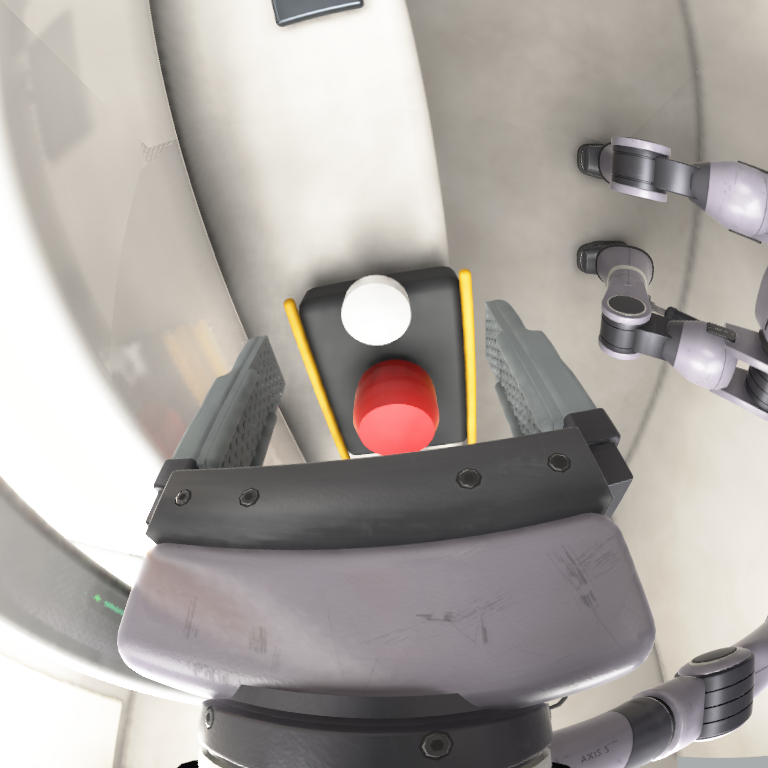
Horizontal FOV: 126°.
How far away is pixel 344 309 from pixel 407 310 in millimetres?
32

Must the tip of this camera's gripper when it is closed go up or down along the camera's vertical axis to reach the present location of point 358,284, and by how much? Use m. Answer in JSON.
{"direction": "up", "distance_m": 0.033}

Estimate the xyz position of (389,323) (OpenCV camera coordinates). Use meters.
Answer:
(0.003, -0.030, 0.171)

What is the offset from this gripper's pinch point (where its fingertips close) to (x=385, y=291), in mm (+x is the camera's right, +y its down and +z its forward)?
(3, -28, 15)

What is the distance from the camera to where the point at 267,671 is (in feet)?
0.119

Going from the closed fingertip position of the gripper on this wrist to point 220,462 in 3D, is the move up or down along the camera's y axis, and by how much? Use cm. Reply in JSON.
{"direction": "down", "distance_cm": 4.1}

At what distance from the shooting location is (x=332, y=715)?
1.12 inches

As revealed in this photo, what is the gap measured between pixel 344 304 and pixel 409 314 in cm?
3.4

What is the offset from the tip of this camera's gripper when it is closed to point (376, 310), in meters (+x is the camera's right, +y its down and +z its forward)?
(-0.001, -0.018, 0.014)

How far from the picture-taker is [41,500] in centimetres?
43.2

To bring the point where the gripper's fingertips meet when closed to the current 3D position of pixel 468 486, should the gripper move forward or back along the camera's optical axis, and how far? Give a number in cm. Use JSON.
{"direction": "back", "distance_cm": 9.3}

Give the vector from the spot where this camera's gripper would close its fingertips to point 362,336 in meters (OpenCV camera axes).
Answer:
(-0.008, -0.007, 0.026)

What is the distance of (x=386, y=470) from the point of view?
0.215 ft

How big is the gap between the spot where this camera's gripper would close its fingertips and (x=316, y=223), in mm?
101

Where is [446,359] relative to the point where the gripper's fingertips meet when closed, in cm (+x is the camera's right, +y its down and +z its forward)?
(4.3, 0.2, 6.9)

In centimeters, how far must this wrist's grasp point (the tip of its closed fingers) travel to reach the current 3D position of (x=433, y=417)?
6.5

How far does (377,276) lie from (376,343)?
0.036 meters

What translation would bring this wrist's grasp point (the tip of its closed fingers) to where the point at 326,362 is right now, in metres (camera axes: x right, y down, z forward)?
(-0.034, 0.004, 0.070)

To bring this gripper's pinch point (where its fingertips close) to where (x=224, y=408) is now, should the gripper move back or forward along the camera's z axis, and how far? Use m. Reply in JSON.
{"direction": "back", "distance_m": 0.044}

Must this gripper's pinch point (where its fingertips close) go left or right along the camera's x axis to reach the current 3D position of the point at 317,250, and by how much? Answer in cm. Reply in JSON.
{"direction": "left", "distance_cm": 4.0}
